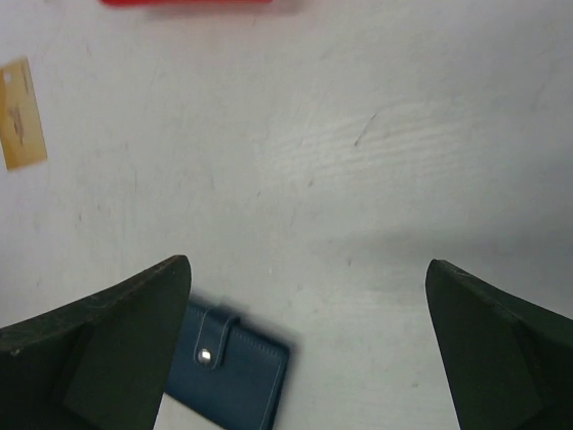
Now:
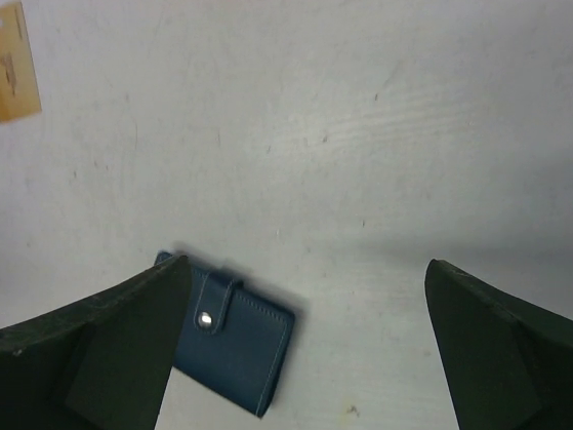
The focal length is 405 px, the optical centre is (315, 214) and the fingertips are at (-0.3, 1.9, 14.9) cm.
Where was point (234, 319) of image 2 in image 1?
[231, 355]
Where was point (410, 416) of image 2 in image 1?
out of view
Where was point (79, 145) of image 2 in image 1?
[83, 190]
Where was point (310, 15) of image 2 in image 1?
[291, 70]
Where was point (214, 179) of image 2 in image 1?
[209, 221]
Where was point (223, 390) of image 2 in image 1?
[224, 422]
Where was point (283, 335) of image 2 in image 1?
[278, 369]
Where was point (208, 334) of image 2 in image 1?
[208, 369]
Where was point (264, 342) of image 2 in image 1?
[261, 376]
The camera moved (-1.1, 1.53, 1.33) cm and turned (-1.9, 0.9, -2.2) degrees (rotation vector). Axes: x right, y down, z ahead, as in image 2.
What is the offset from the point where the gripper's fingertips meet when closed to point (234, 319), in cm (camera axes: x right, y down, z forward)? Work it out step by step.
In image 1: (231, 355)
Lens distortion: small
Corrected for the turn = (231, 355) rotated by (1.9, -0.9, 2.2) degrees = (220, 337)
Disparity in y = 337 - 319 = 18 px
Pixels from centre = 337 - 214 = 123 px
Depth = (focal length * move down - pixels from centre * move ahead) / disparity = (405 * 1.53 - 123 * 1.33) / 18 = (619.65 - 163.59) / 18 = 456.06 / 18 = 25.3 cm
Right of the camera = (x - centre x) * depth / focal length = (234 - 315) * 25.3 / 405 = -5.1 cm
Down from the camera = (y - centre y) * depth / focal length = (319 - 214) * 25.3 / 405 = 6.6 cm
Offset = (right, down, depth) - fingertips = (-5.1, 6.6, 25.3) - (-0.3, 1.9, 14.9) = (-4.8, 4.7, 10.4) cm
Between the fingers? no
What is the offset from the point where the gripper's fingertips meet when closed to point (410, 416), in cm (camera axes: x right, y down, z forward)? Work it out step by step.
In image 1: out of view, so can't triangulate
Depth ~ 23.0 cm
Right of the camera = (x - centre x) * depth / focal length = (410 - 315) * 23.0 / 405 = 5.4 cm
Down from the camera = (y - centre y) * depth / focal length = (416 - 214) * 23.0 / 405 = 11.5 cm
Offset = (right, down, depth) - fingertips = (5.4, 11.5, 23.0) - (-0.3, 1.9, 14.9) = (5.7, 9.6, 8.1) cm
Between the fingers? no
